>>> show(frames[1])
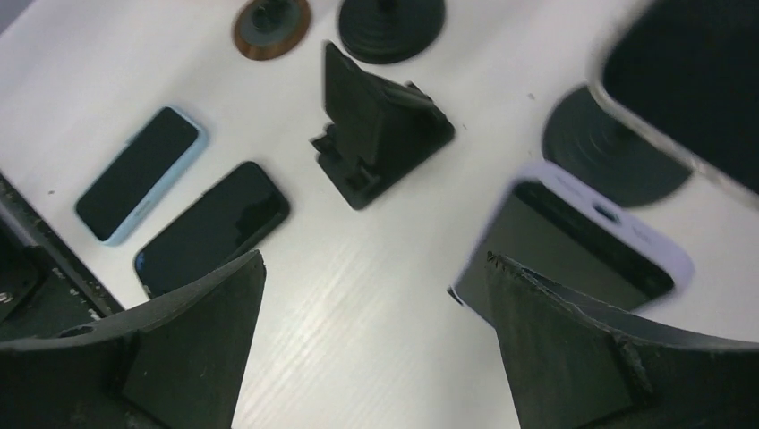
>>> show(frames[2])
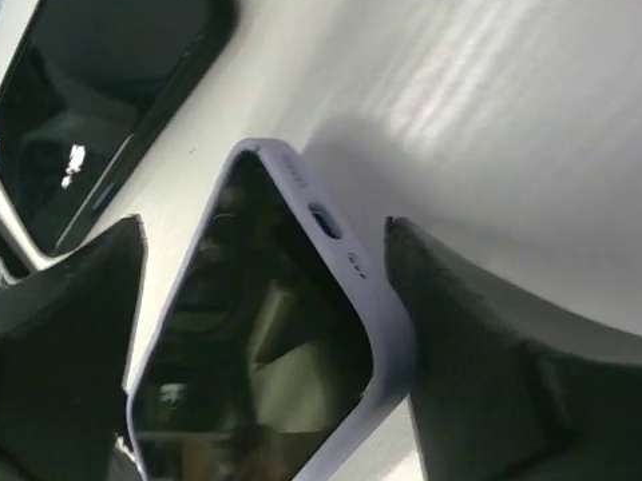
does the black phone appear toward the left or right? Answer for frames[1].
left

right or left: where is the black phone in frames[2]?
left

